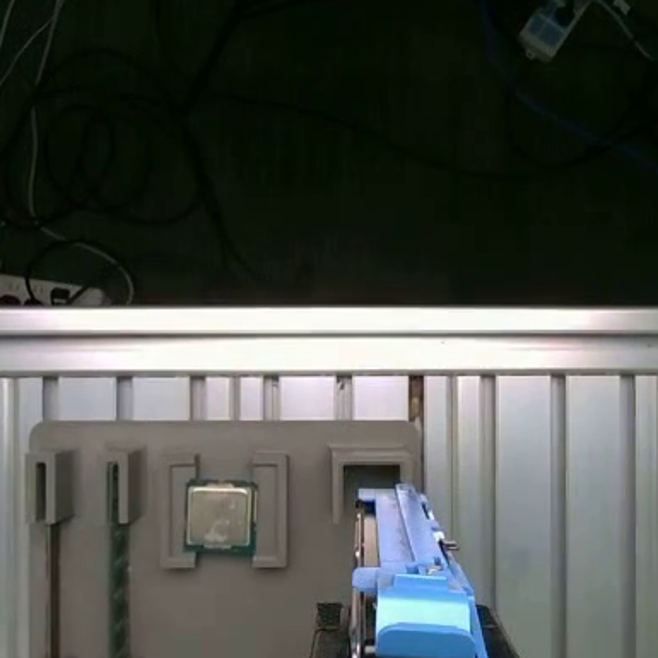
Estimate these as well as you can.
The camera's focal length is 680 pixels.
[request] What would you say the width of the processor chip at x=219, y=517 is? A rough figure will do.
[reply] Maybe 4 cm.
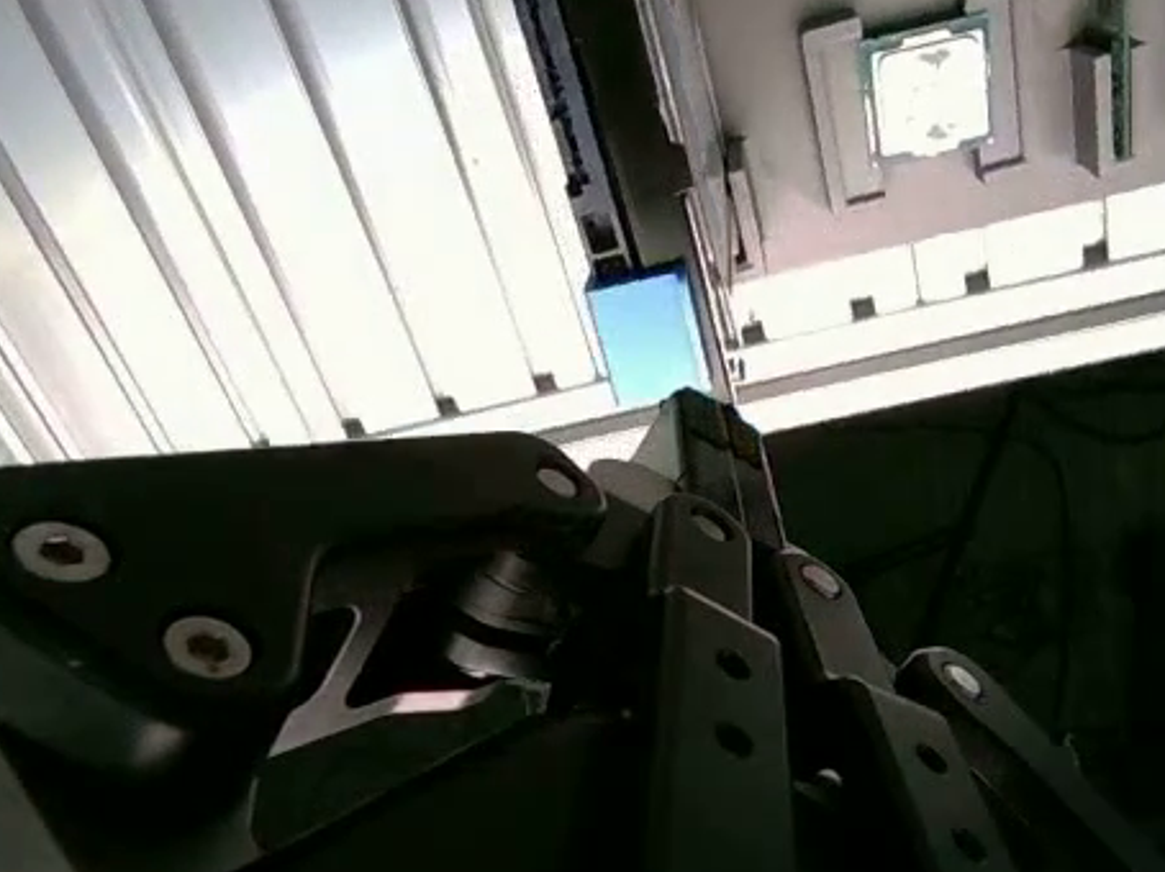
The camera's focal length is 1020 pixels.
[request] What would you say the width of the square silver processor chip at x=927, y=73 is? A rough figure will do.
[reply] Maybe 3 cm.
